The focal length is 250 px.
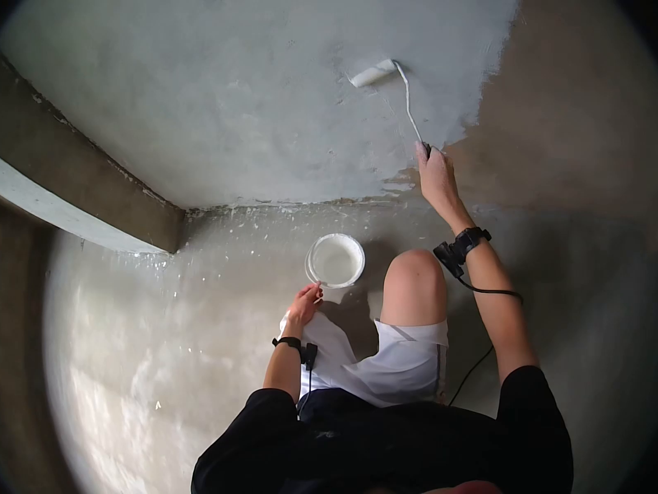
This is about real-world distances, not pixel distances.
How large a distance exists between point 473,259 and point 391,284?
0.156 meters

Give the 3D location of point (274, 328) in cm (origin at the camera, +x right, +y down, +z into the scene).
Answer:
(-20.1, 30.4, 89.7)

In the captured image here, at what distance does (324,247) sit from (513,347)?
0.653 meters

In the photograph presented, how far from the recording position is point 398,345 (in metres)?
0.400

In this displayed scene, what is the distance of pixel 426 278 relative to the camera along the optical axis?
0.374m

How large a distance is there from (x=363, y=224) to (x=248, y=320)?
1.955 ft

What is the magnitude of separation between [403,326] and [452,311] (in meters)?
0.643

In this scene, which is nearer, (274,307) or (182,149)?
(182,149)

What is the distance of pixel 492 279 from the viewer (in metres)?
0.358

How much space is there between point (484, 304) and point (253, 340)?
31.77 inches

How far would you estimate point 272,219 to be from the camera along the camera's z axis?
105.1 cm

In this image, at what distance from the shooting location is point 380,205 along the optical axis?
1.047 meters

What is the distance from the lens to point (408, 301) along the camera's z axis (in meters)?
0.383

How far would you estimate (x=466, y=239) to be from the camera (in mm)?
395

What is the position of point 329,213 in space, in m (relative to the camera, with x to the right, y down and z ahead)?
(0.002, -0.137, 1.033)

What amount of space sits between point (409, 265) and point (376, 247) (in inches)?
24.57

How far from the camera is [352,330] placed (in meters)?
0.822

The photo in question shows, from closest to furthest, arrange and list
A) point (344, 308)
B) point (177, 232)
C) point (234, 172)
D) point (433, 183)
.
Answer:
point (433, 183)
point (234, 172)
point (344, 308)
point (177, 232)

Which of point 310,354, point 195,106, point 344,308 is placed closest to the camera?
point 195,106

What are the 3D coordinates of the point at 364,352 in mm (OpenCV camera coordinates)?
(114, 332, 745)

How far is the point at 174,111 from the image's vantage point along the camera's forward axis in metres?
0.477

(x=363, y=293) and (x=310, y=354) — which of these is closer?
(x=310, y=354)
